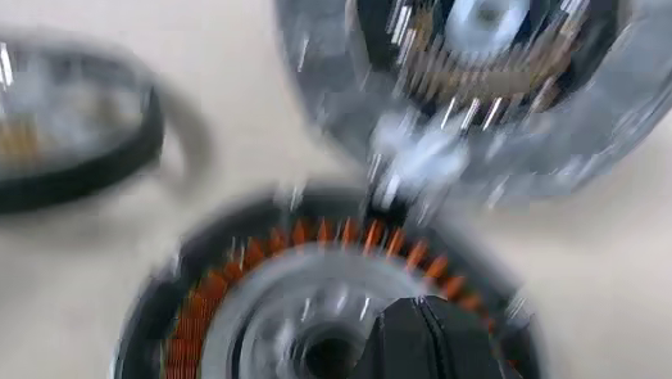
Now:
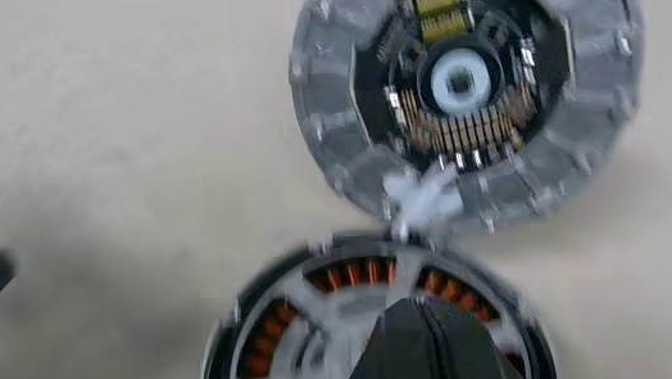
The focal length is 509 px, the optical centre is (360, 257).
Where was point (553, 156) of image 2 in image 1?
[592, 117]
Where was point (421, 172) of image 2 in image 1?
[426, 117]
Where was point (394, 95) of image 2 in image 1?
[406, 10]
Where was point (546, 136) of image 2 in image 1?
[590, 91]
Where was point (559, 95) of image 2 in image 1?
[614, 39]
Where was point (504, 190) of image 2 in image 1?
[523, 154]
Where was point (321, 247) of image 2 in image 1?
[289, 193]
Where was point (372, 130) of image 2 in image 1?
[373, 50]
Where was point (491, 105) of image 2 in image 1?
[525, 43]
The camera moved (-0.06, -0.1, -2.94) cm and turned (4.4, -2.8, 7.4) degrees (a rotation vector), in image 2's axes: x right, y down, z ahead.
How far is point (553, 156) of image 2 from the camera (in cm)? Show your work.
Match in image 1: (592, 117)
Lens distortion: small
Corrected for the turn = (592, 117) rotated by (-4.4, 2.8, -7.4) degrees = (600, 125)
Shift in x = 600 − 553 = 47 px
Pixels from centre = 600 − 360 = 240 px
Depth = (focal length × move right − pixels from centre × move ahead) / shift = (509 × (-0.06) − 240 × (-2.94)) / 47 = (-30.54 − (-705.6)) / 47 = 675.06 / 47 = 14.4 cm
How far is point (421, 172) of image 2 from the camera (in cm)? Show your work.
Match in image 1: (426, 117)
Lens distortion: small
Corrected for the turn = (426, 117) rotated by (-4.4, 2.8, -7.4) degrees = (434, 149)
Shift in y = 149 − 172 = -23 px
Pixels from centre = 149 − 257 = -108 px
Depth = (focal length × move down − pixels from centre × move ahead) / shift = (509 × (-0.1) − (-108) × (-2.94)) / (-23) = (-50.9 − 317.52) / (-23) = -368.42 / (-23) = 16.0 cm
